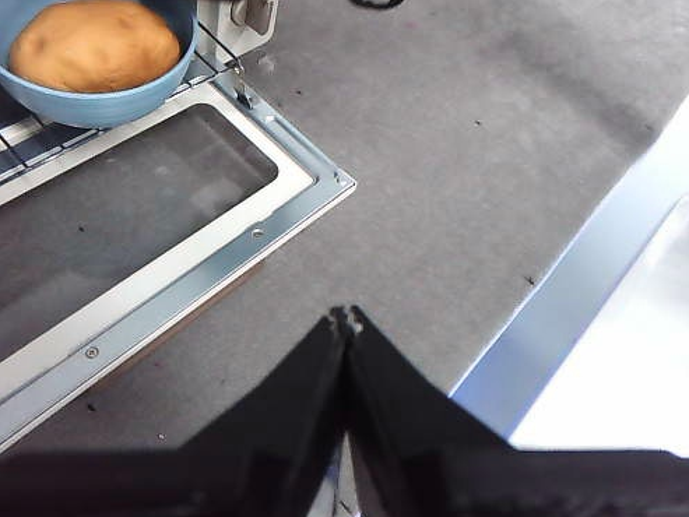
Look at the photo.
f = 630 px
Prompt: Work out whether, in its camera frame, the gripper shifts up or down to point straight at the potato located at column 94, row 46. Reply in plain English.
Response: Move up in the image.

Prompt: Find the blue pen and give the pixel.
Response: I don't see the blue pen anywhere in the frame.

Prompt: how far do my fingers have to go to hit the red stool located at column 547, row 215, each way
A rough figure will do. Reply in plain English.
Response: I can't tell, because I don't see any red stool.

